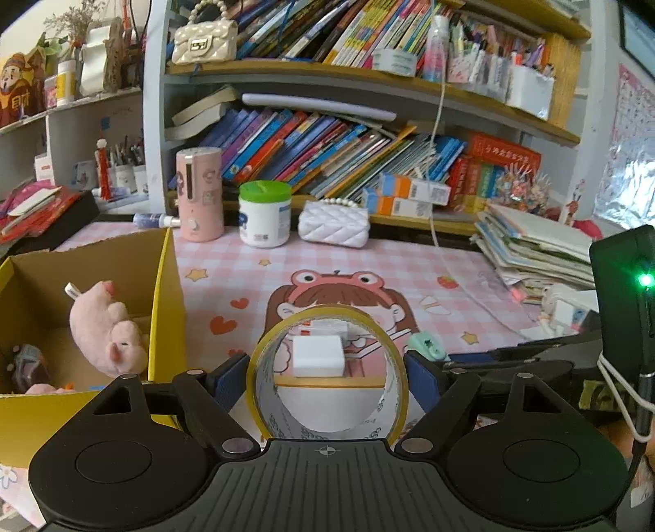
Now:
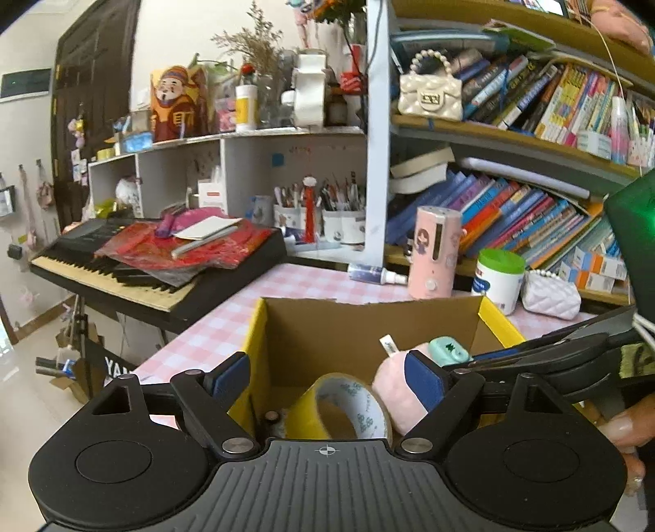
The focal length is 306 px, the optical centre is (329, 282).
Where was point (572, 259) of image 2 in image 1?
[376, 185]
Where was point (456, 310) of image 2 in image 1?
[141, 244]
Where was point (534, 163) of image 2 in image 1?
[328, 91]
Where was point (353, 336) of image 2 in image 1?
[68, 278]
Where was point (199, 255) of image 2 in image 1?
[22, 229]
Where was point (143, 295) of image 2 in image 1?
out of view
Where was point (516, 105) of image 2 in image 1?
[304, 35]
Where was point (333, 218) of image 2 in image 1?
[140, 172]
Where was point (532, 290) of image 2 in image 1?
[303, 218]
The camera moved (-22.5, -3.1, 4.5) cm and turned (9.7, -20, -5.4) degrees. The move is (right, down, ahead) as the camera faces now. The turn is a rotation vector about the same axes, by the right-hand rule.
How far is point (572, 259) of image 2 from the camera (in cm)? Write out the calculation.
Same point in image 1: (376, 185)
Lens distortion: too large to triangulate
Depth by eye ≈ 52.4 cm
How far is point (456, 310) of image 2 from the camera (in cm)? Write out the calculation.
Same point in image 1: (141, 244)
Lens distortion: too large to triangulate
Depth by eye ≈ 30.1 cm
